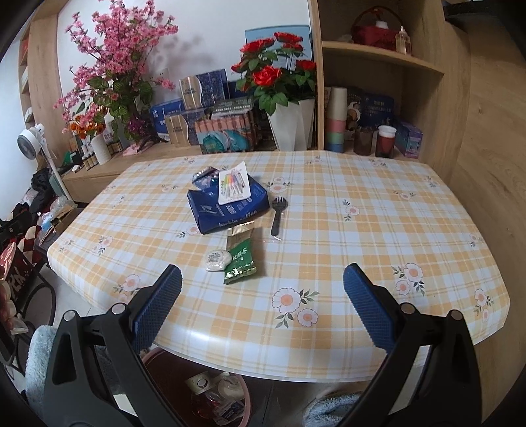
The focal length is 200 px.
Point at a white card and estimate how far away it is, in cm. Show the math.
Position in the image: (234, 187)
Edge pixels: (218, 186), (248, 179)
Size in the image = √((248 - 218)² + (186 - 179)²) = 31 px
Physical size ≈ 6.9 cm
Depth = focal length × physical size / size in the image = 200 × 6.9 / 31 = 44.5 cm
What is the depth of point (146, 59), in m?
0.777
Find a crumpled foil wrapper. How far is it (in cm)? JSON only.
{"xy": [204, 177], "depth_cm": 52.4}
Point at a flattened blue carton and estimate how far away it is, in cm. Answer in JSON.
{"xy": [227, 205], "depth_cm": 40.9}
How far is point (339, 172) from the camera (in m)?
0.508
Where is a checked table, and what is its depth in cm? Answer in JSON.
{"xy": [329, 213], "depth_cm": 38.3}
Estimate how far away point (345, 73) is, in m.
0.681
